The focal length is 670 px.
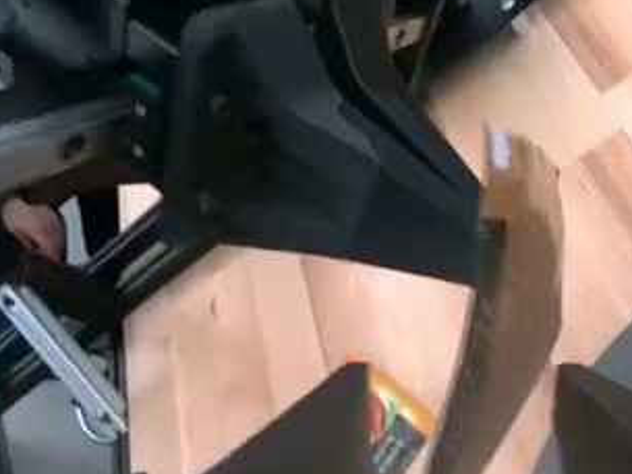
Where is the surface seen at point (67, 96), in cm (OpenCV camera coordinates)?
(-5.1, -2.9, 14.9)

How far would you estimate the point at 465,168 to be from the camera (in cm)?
15.0

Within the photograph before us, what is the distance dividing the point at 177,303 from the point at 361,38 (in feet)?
1.45

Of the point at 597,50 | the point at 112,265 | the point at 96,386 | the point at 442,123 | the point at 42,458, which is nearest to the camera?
the point at 597,50

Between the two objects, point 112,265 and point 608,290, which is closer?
point 608,290

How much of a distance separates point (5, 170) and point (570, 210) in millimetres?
302

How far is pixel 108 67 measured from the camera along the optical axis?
0.15 metres

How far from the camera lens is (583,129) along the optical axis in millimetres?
376

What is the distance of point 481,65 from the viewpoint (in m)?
0.45

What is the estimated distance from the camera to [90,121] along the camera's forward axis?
5.62 inches

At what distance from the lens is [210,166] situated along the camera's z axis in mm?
154

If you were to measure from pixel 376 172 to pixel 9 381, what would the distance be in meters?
0.63

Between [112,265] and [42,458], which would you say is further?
[42,458]

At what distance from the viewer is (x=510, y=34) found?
17.55 inches

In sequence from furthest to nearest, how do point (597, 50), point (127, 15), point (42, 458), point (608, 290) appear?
point (42, 458) → point (597, 50) → point (608, 290) → point (127, 15)

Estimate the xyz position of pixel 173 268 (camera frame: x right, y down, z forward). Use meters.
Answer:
(-0.118, 0.027, 0.589)

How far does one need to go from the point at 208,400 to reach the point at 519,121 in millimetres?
293

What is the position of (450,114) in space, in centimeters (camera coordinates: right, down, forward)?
(9.2, -8.2, 45.2)

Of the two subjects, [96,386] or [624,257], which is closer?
[624,257]

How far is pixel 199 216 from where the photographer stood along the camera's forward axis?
6.34 inches

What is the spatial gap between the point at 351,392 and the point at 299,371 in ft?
1.20

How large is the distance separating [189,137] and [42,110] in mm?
29

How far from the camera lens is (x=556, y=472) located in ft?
1.00
